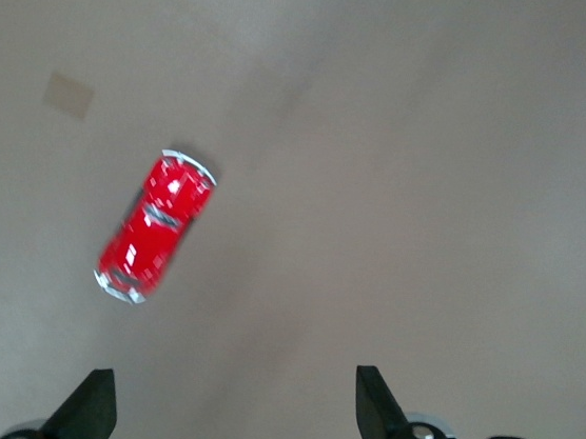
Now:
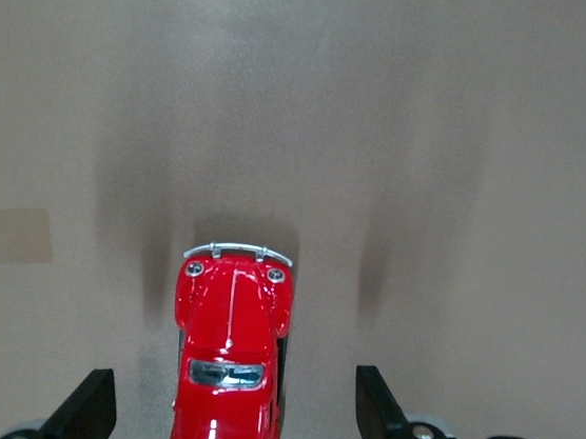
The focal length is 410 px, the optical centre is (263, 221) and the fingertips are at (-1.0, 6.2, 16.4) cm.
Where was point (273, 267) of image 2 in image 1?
[206, 181]
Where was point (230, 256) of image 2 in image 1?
[186, 165]
